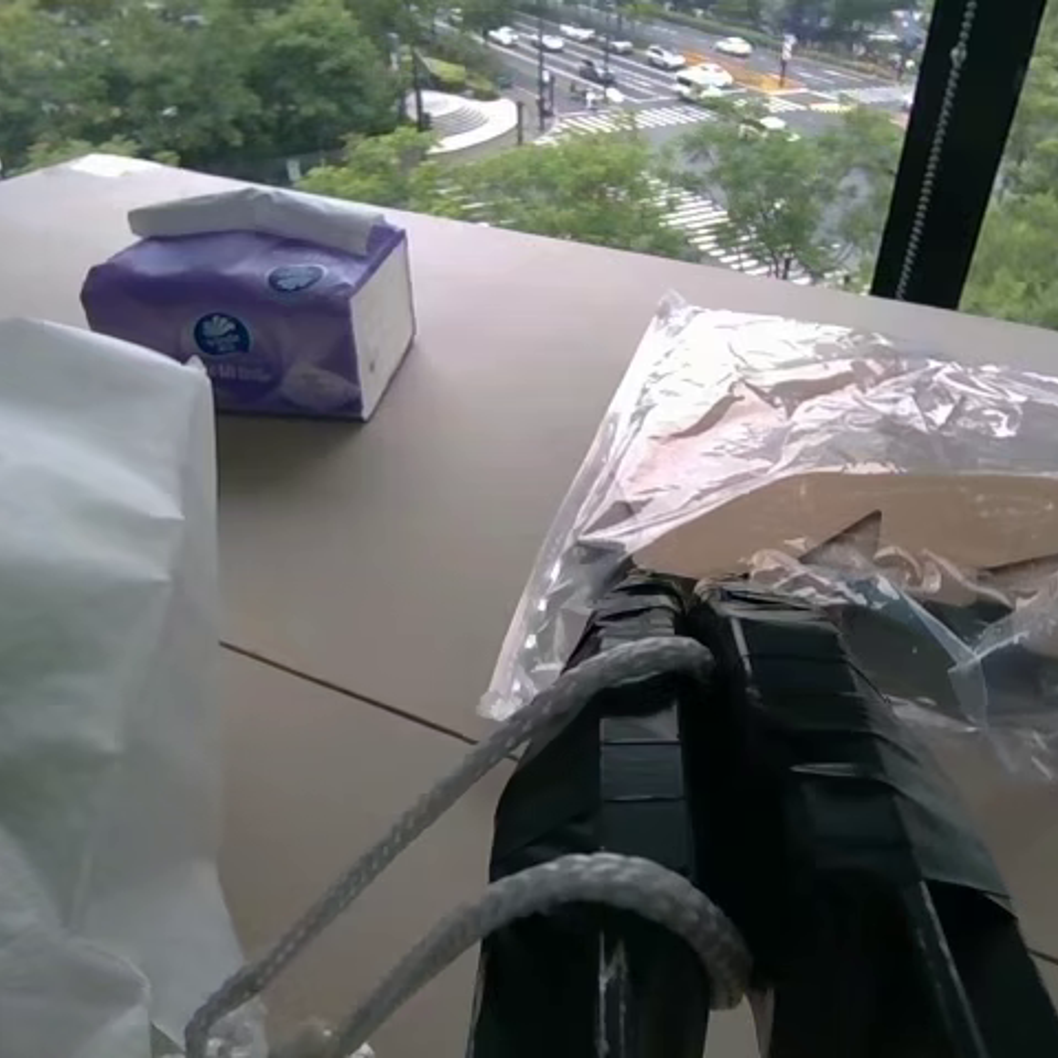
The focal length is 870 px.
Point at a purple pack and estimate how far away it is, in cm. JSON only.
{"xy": [283, 287], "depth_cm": 35.5}
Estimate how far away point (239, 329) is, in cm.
36.2
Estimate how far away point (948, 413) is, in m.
0.321
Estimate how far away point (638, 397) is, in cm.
35.3
